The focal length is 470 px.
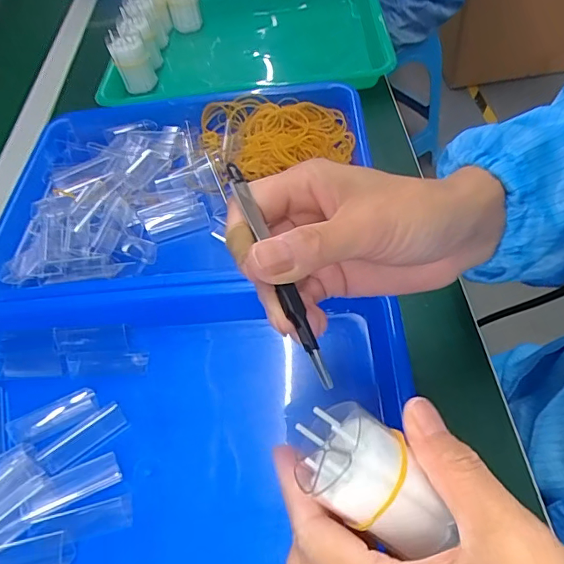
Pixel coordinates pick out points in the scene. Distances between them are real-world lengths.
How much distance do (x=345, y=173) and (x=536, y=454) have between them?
0.730ft

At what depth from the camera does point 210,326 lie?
351 mm

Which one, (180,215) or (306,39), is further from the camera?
(306,39)

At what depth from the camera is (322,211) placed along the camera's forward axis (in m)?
0.235

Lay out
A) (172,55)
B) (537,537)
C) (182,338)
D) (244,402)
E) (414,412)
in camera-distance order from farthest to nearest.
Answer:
(172,55) > (182,338) > (244,402) > (414,412) > (537,537)

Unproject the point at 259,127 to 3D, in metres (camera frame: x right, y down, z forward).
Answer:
(-0.022, -0.154, 0.470)

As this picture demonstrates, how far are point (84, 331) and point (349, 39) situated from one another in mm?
658

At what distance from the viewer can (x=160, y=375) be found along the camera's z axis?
329 mm

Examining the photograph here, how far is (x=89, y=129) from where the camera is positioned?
50.3 cm

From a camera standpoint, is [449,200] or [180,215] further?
[180,215]

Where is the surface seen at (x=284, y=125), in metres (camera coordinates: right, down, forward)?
(0.002, -0.155, 0.465)

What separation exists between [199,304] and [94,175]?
205 millimetres

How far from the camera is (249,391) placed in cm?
31.7

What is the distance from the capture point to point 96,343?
0.347 metres

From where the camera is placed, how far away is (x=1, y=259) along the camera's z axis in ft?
1.271

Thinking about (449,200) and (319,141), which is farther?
(319,141)

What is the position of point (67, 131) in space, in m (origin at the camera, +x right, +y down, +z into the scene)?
(-0.228, -0.160, 0.498)

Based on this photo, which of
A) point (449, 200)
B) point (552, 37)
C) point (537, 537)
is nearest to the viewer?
point (537, 537)

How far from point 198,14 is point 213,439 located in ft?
1.907

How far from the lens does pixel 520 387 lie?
39.8 cm

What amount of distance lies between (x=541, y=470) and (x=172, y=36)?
65.1cm

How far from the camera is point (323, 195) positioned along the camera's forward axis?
23.1 centimetres

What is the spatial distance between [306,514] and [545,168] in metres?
0.214
